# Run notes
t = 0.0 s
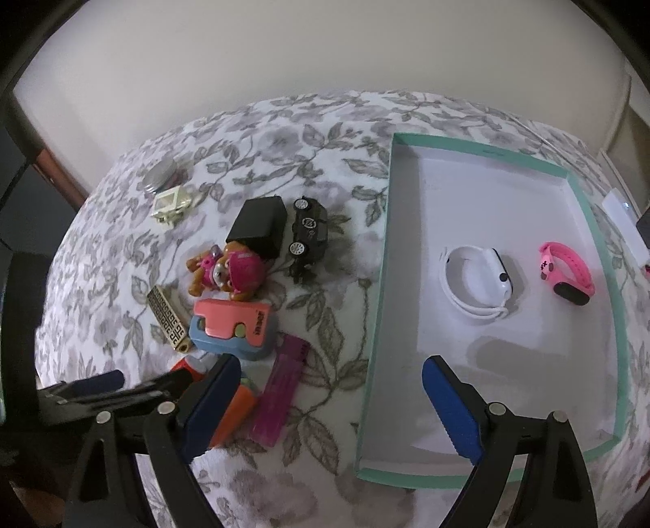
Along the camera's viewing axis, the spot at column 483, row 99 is 28cm out.
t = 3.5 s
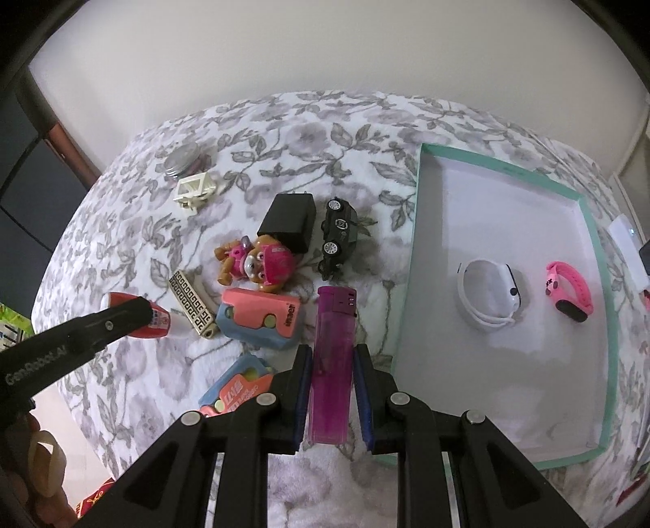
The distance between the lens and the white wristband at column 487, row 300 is 18cm.
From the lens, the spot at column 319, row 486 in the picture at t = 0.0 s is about 13cm away.
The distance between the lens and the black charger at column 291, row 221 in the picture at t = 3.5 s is 20cm.
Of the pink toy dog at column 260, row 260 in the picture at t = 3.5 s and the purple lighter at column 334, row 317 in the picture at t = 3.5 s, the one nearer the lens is the purple lighter.
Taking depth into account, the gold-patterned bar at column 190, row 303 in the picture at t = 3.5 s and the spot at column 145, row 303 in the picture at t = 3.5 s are 8cm apart.
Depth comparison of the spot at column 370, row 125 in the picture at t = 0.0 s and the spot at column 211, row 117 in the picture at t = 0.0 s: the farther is the spot at column 211, row 117 in the picture at t = 0.0 s.
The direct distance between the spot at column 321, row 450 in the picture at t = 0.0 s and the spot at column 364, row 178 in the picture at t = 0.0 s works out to 24cm.
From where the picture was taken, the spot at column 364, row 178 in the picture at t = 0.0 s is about 23cm away.
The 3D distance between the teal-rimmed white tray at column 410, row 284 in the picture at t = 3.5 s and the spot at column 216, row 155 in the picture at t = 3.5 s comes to 34cm.
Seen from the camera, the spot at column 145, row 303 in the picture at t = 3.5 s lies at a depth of 12cm.
